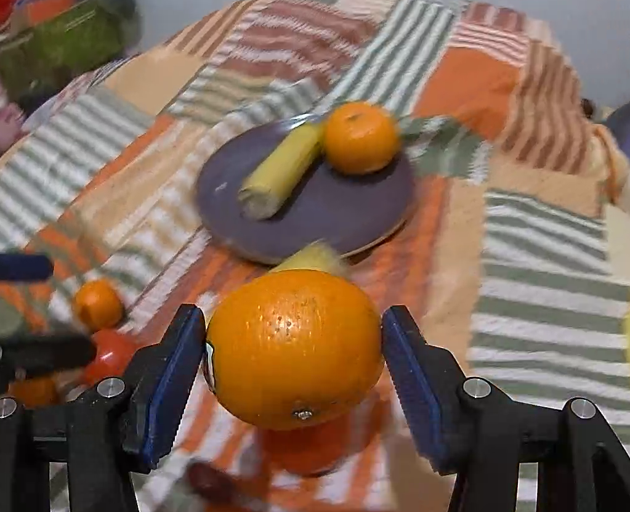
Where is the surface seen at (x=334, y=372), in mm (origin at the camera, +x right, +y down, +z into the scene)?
(6, 33, 104)

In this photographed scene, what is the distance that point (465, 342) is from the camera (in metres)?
0.228

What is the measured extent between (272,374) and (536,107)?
0.479 metres

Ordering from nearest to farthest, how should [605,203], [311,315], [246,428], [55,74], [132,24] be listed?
1. [311,315]
2. [246,428]
3. [605,203]
4. [55,74]
5. [132,24]

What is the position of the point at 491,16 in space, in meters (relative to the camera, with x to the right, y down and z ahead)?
(0.310, -0.395, 0.501)

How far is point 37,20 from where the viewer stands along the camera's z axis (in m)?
0.912

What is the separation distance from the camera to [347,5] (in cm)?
50.1

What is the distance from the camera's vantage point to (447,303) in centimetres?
24.1

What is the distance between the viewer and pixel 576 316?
22.2cm

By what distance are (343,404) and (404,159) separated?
268 mm

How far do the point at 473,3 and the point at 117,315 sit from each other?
2.324 feet

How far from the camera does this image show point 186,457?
7.06 inches

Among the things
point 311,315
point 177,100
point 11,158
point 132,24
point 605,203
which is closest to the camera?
point 311,315

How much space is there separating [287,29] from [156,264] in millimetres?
389

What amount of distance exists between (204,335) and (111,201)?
28.7 centimetres

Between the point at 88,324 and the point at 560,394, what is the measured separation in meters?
0.306

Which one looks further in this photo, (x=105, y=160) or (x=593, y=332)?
(x=105, y=160)

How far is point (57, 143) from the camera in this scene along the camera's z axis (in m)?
0.363

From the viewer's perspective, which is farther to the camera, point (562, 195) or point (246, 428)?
point (562, 195)

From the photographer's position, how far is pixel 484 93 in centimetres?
39.5

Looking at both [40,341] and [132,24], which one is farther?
[132,24]

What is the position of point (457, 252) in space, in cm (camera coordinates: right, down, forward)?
(10.3, -0.1, 26.2)

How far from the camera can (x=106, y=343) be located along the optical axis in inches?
7.62
